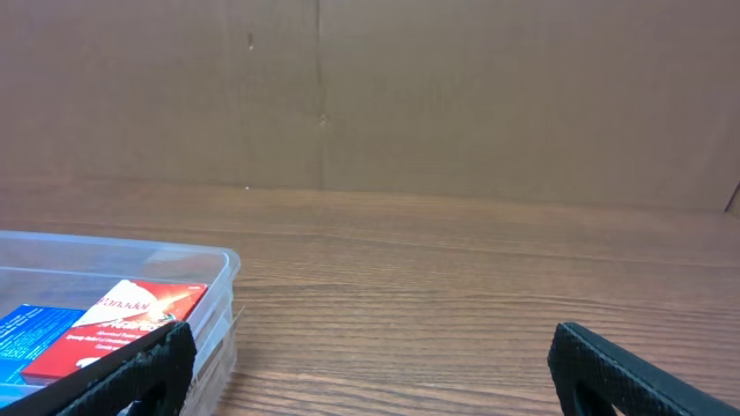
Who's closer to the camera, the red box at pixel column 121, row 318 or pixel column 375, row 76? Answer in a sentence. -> Between the red box at pixel column 121, row 318 and pixel column 375, row 76, the one closer to the camera is the red box at pixel column 121, row 318.
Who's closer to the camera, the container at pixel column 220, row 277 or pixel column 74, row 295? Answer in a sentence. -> Between the container at pixel column 220, row 277 and pixel column 74, row 295, the one closer to the camera is the container at pixel column 220, row 277.
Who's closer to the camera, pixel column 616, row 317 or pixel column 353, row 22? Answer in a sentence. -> Between pixel column 616, row 317 and pixel column 353, row 22, the one closer to the camera is pixel column 616, row 317.
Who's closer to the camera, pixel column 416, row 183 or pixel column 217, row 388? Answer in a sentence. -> Between pixel column 416, row 183 and pixel column 217, row 388, the one closer to the camera is pixel column 217, row 388.
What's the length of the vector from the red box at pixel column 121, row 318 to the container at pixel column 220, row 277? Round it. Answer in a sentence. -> As the crow flies, the red box at pixel column 121, row 318 to the container at pixel column 220, row 277 is 7 centimetres.
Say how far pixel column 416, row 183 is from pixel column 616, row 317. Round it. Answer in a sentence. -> The segment joining pixel column 416, row 183 and pixel column 616, row 317 has a length of 33 centimetres.
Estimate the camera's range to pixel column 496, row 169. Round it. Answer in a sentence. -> By my estimate, pixel column 496, row 169 is 60 centimetres from the camera.
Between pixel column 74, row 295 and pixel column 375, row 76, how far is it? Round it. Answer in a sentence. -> In the real scene, pixel column 375, row 76 and pixel column 74, row 295 are separated by 44 centimetres, point to point.
